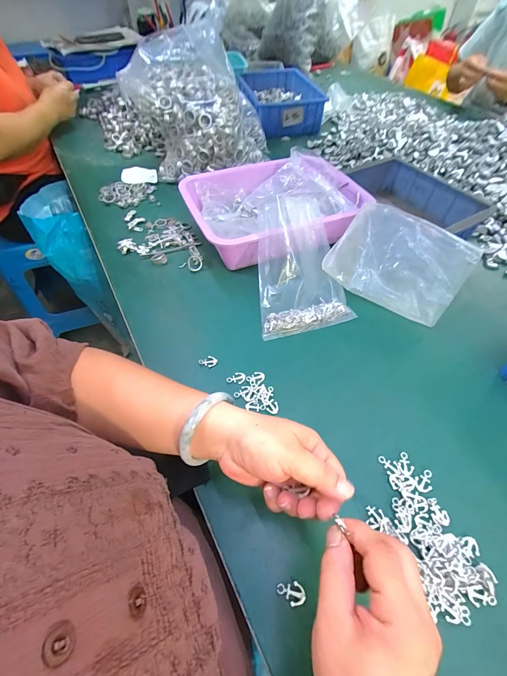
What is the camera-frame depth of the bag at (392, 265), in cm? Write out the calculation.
Edges: (344, 233), (459, 291)
True span across the line of sight ≈ 18.8 cm
Apparent span = √((459 − 344)² + (291 − 233)²) = 129 px
Focal length ≈ 300 px
Depth = focal length × true span / apparent span = 300 × 18.8 / 129 = 43.7 cm
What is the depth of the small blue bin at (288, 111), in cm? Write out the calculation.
Edges: (245, 95), (325, 95)
True span across the line of sight ≈ 25.3 cm
Apparent span = 325 − 245 = 80 px
Depth = focal length × true span / apparent span = 300 × 25.3 / 80 = 94.9 cm
